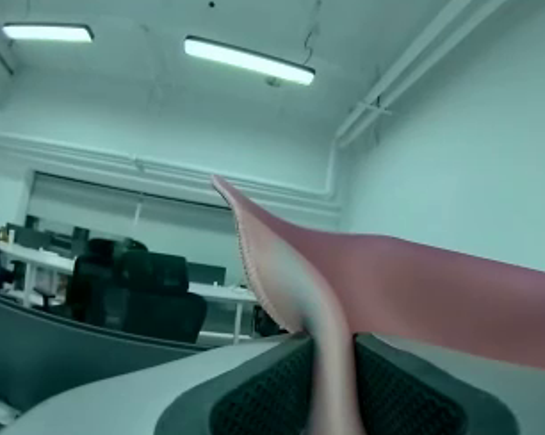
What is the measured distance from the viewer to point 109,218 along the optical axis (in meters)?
3.484

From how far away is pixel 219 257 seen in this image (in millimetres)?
3616

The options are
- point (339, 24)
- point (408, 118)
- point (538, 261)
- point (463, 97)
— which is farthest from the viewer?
point (408, 118)

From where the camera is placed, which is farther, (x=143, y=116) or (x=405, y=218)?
(x=143, y=116)

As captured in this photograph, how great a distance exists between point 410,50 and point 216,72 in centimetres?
232.0

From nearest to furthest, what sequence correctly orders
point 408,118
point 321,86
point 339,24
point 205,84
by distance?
point 339,24 < point 408,118 < point 321,86 < point 205,84

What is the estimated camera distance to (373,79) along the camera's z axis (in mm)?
2609

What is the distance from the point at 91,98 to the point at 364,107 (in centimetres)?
358.8

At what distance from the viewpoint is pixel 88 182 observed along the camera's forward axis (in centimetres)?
344.9

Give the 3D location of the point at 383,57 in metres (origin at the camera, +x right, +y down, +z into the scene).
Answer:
(1.108, -1.681, 2.357)

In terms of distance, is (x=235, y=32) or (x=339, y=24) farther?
(x=235, y=32)

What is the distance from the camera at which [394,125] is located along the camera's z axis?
2.663 metres

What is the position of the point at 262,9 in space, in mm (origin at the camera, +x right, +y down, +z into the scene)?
(-170, -1938, 2150)

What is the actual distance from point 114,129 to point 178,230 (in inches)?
62.84

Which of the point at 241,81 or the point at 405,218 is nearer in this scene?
the point at 405,218

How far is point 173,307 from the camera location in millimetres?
1160

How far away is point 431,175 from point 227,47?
202.3cm

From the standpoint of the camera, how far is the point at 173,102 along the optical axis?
3460mm

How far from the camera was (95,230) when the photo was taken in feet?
11.320

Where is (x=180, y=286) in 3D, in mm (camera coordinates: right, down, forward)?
(-404, 298, 1170)

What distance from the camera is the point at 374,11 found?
1.874 metres

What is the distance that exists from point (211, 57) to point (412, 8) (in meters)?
1.809

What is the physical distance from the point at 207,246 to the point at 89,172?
6.165 ft
